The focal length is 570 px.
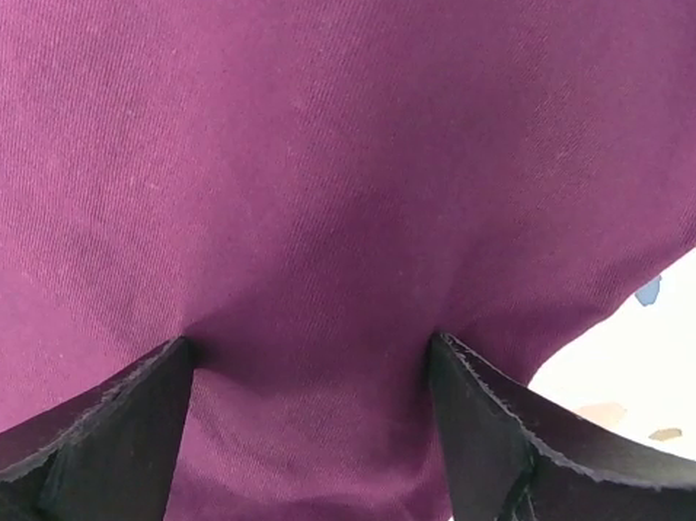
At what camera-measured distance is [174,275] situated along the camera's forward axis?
13.8 cm

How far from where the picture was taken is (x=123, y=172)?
13.0 cm

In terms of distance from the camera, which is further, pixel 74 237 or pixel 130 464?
pixel 74 237

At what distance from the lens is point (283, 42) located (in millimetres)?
112

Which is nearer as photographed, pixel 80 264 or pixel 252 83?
pixel 252 83

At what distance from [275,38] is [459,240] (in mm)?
61

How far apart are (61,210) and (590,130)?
0.125m

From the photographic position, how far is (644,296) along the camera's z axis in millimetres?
169

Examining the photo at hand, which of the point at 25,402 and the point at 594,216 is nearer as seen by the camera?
the point at 594,216

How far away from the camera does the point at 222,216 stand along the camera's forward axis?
0.129 m

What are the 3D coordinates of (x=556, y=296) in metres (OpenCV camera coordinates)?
(0.055, 0.009, 0.149)

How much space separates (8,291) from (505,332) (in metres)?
0.134

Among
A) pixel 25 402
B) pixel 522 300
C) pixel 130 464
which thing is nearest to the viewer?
pixel 130 464

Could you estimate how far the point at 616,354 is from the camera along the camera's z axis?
0.179m

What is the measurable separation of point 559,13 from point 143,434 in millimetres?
118

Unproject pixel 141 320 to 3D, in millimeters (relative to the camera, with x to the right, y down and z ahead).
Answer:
(-53, 15, 145)

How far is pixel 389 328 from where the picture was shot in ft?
0.457

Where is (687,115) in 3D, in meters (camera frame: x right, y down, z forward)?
(0.080, -0.034, 0.133)

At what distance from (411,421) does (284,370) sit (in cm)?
3.7

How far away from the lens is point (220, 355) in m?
0.144

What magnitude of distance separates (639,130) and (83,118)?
0.127 m

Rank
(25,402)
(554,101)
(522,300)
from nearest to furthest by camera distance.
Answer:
(554,101), (522,300), (25,402)

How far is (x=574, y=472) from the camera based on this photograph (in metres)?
0.066
